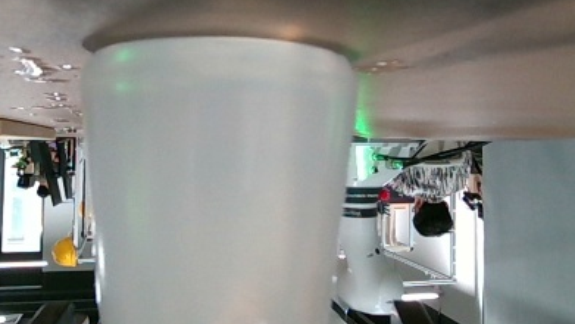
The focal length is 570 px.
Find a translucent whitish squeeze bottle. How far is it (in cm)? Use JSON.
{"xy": [218, 233], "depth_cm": 11.8}
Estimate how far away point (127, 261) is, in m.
0.12
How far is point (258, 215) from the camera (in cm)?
12.0
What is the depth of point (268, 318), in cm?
12.3
